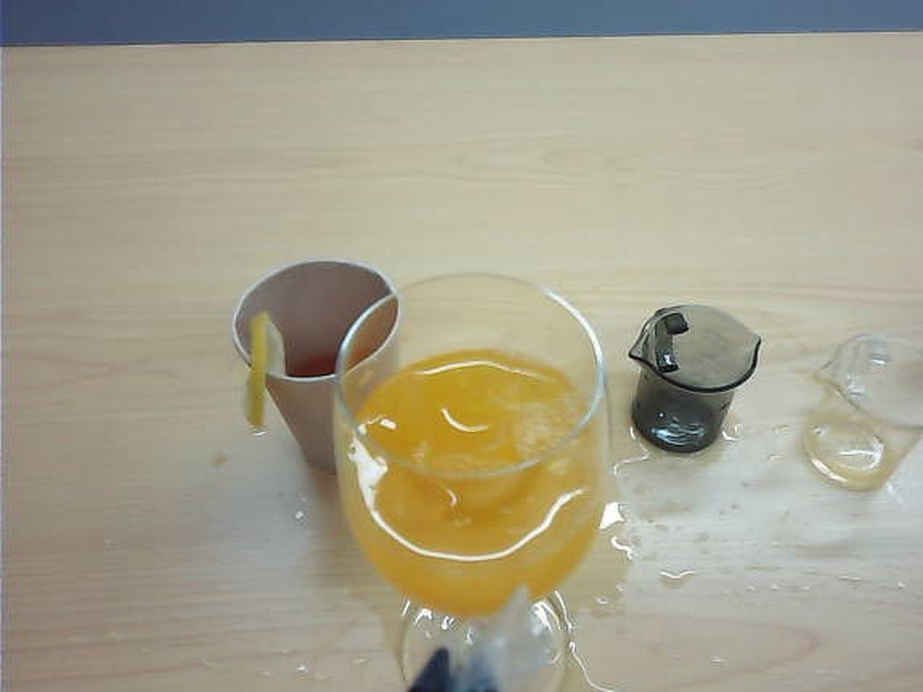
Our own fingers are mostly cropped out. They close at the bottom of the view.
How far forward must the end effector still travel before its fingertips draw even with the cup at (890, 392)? 312 mm.
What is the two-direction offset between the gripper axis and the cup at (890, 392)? Go 219 mm to the right and 132 mm down.
